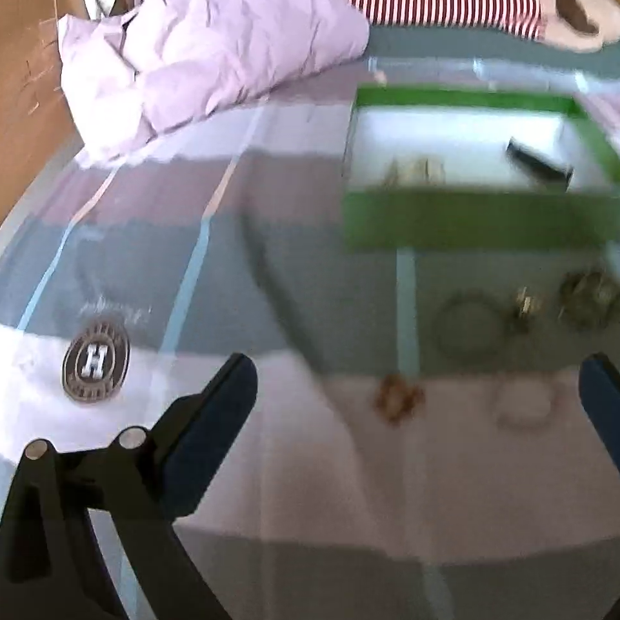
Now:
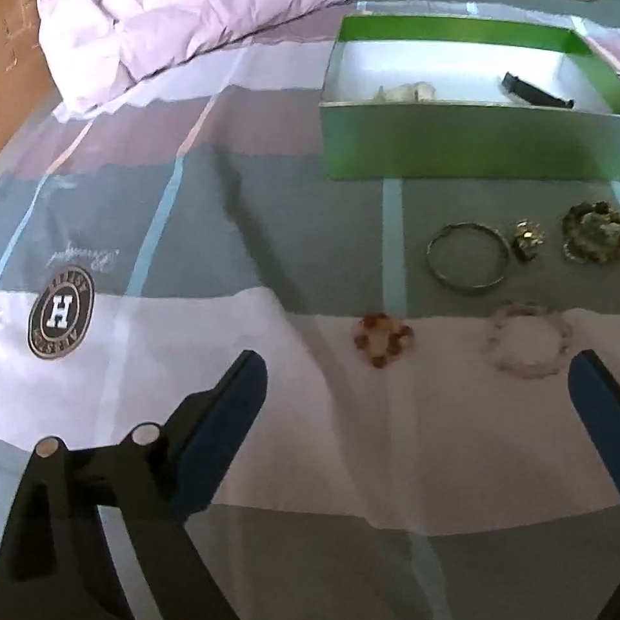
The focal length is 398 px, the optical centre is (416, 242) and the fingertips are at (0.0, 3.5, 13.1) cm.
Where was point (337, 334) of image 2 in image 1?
[358, 394]
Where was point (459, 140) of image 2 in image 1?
[465, 218]
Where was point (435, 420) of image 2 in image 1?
[444, 469]
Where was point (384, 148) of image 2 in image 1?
[398, 222]
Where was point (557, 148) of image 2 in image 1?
[555, 221]
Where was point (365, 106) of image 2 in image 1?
[381, 188]
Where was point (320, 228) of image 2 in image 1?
[340, 296]
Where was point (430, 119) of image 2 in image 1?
[440, 199]
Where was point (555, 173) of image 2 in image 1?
[554, 243]
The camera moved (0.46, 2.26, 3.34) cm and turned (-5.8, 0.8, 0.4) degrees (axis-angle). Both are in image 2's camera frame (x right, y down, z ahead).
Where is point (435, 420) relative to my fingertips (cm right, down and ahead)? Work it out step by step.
In image 1: (444, 469)
Lens distortion: too large to triangulate
Estimated depth ≈ 20.0 cm
Right of the camera ≈ 1.0 cm
Down from the camera ≈ 9.7 cm
Offset = (right, down, depth) − fingertips = (1.0, 9.7, 20.0) − (0.0, 3.5, 13.1) = (1.0, 6.2, 6.9) cm
Between the fingers? no
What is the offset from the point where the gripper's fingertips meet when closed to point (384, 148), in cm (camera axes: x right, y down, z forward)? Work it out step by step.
In image 1: (398, 222)
Lens distortion: too large to triangulate
Estimated depth ≈ 29.1 cm
Right of the camera ≈ -2.4 cm
Down from the camera ≈ -7.1 cm
Offset = (right, down, depth) − fingertips = (-2.4, -7.1, 29.1) − (0.0, 3.5, 13.1) = (-2.4, -10.6, 16.0) cm
Between the fingers? no
